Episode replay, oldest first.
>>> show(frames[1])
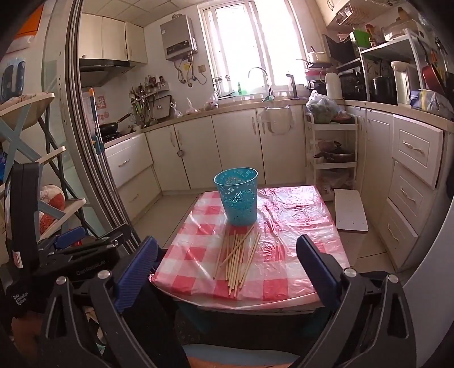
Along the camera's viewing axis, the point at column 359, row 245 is 24.9 in out.
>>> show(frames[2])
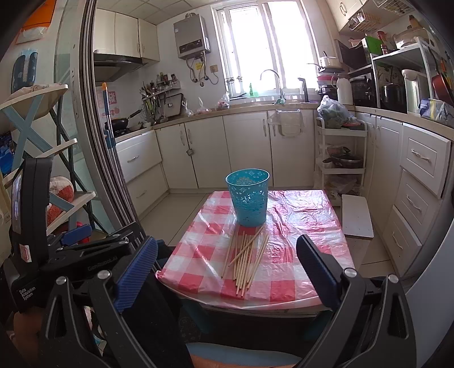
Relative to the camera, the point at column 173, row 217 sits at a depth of 58.5 in.
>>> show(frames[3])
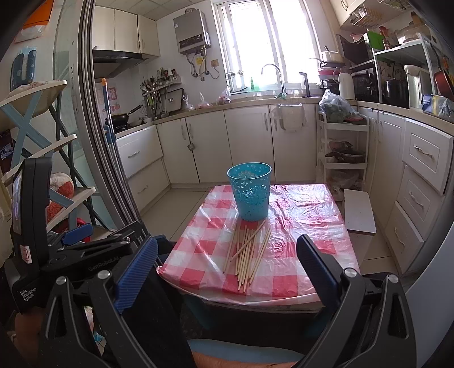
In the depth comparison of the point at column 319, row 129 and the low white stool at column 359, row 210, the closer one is the low white stool at column 359, row 210.
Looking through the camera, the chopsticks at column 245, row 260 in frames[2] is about 16.9 in away.
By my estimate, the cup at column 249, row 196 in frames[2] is 19.7 in from the camera.
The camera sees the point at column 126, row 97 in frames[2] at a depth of 68.5 in.
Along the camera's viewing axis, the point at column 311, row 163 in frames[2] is 52.4 in out.
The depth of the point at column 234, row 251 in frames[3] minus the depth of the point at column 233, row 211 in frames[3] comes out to -6.8 in.
